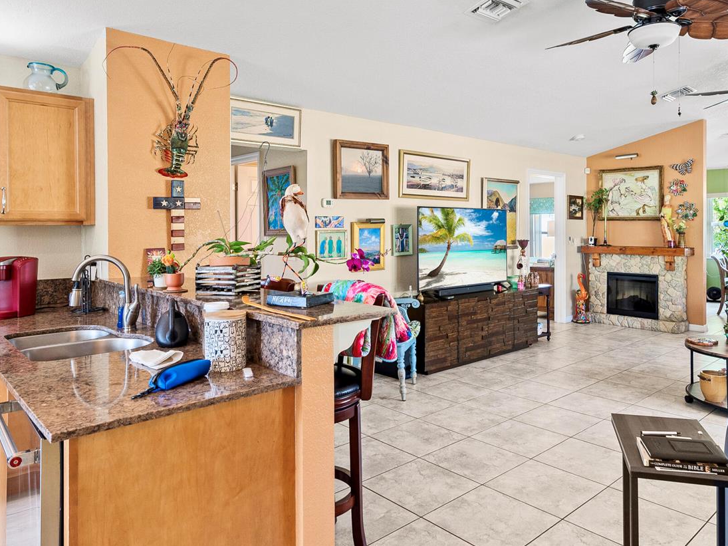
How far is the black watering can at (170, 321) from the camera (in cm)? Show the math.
Endpoints: (172, 300), (172, 348)
Physical size ≈ 18.4 cm
Apparent size = 348 - 300 = 48 px
Focal length ≈ 530 px
Distance from the camera = focal length · physical size / apparent size = 530 · 18.4 / 48 = 203.2 cm
